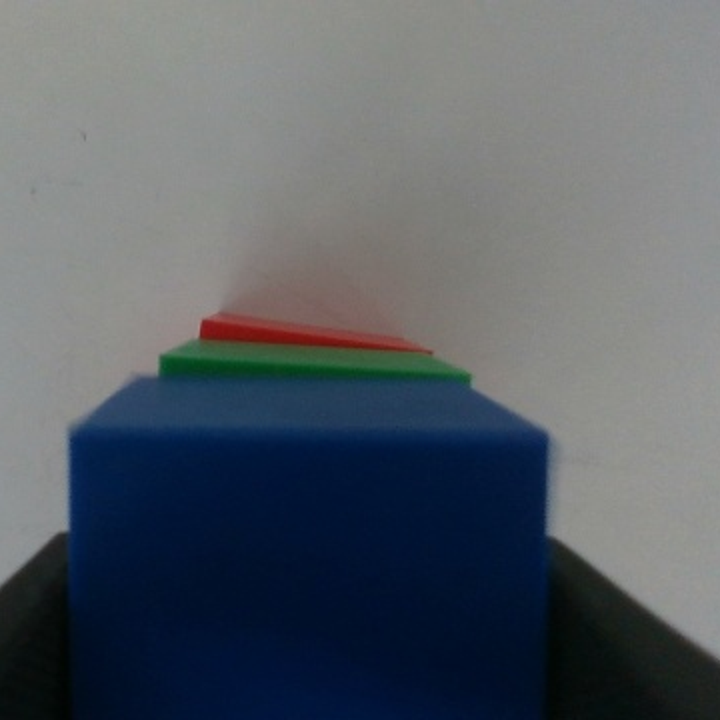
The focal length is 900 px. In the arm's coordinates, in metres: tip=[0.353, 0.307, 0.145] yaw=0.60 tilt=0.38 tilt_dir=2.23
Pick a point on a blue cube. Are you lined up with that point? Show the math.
Blue cube: pixel (311, 541)
Going straight down, the gripper lands at: (294, 608)
Gap right in the picture ≈ 0.001 m
Gap up in the picture ≈ 0.012 m
Picture right, in the arm's axes = (cos(yaw), sin(yaw)) = (cos(0.60), sin(0.60)) = (0.825, 0.565)
Picture up, in the arm's axes = (-sin(yaw), cos(yaw)) = (-0.565, 0.825)
Move = gap right · picture right + gap up · picture up = 0.001 · (0.825, 0.565) + 0.012 · (-0.565, 0.825) = (-0.006, 0.010) m
New position = tip + move = (0.353, 0.307) + (-0.006, 0.010) = (0.347, 0.317) m
Length of the move = √((-0.006)² + 0.010²) = 0.012 m
Lined up (within 0.02 m)? 0.012 < 0.02, so yes
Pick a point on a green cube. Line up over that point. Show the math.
Green cube: pixel (313, 365)
Going straight down, the gripper lands at: (294, 608)
Gap right in the picture ≈ 0.005 m
Gap up in the picture ≈ 0.033 m
Picture right, in the arm's axes = (cos(yaw), sin(yaw)) = (cos(0.60), sin(0.60)) = (0.825, 0.565)
Picture up, in the arm's axes = (-sin(yaw), cos(yaw)) = (-0.565, 0.825)
Move = gap right · picture right + gap up · picture up = 0.005 · (0.825, 0.565) + 0.033 · (-0.565, 0.825) = (-0.015, 0.030) m
New position = tip + move = (0.353, 0.307) + (-0.015, 0.030) = (0.338, 0.337) m
Length of the move = √((-0.015)² + 0.030²) = 0.034 m
Lined up before the move (within 0.02 m)? 0.034 ≥ 0.02, so no
